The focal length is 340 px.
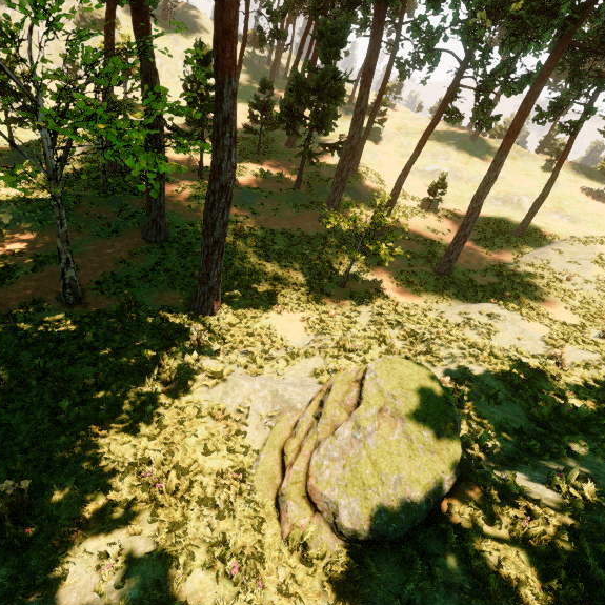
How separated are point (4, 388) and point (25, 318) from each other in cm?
382

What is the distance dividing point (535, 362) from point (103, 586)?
13611 mm

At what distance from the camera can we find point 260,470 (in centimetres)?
673

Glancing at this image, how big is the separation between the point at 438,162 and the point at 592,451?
4200cm

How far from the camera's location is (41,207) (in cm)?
1757

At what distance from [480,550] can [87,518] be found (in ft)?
21.8

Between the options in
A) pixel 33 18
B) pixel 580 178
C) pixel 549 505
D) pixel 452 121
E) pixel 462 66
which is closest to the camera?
pixel 549 505

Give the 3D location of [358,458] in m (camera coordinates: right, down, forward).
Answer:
(0.97, 2.75, 6.03)

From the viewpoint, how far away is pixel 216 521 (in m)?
5.84

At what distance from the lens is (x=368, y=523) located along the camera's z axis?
5578 mm

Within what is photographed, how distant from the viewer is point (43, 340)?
10.6 metres

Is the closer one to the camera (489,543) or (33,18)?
(489,543)

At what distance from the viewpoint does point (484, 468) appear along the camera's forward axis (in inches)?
266

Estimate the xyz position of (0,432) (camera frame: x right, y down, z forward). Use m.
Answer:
(-6.92, 2.98, 7.54)

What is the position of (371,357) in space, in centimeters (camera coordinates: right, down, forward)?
(248, 196, 1227)

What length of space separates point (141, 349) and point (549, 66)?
22.8m

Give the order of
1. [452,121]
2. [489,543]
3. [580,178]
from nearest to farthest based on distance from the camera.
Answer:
[489,543] < [452,121] < [580,178]

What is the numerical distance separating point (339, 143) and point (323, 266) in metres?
11.2

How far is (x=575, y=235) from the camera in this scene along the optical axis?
31.8m

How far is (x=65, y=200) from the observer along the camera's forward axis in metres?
18.6

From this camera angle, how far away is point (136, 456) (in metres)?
7.09

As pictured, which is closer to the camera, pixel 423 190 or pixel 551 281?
pixel 551 281

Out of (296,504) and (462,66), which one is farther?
(462,66)
